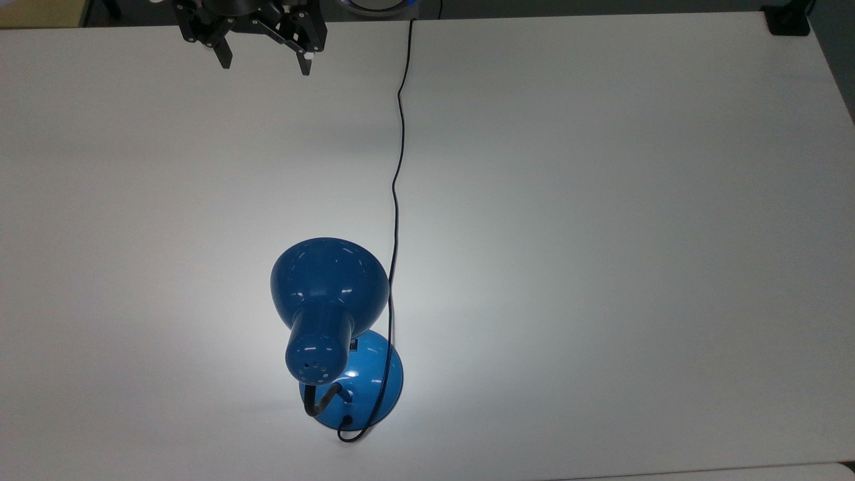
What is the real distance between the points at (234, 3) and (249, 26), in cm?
6.3
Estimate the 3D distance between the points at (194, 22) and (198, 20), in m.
0.005
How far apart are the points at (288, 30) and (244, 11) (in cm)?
6.7
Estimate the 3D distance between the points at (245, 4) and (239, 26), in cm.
6.5
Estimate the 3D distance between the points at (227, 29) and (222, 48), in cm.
5.3
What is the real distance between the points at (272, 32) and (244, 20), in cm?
2.9
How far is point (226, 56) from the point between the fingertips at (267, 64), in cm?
4.5
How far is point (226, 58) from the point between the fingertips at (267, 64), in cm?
4.6
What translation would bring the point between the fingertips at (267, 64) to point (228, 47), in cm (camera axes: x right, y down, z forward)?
-4.3, -1.7, -0.9
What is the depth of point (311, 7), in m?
0.606
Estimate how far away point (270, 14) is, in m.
0.599
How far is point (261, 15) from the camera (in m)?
0.601
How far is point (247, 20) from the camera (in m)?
0.610
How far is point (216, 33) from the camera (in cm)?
62.5
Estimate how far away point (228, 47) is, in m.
0.682
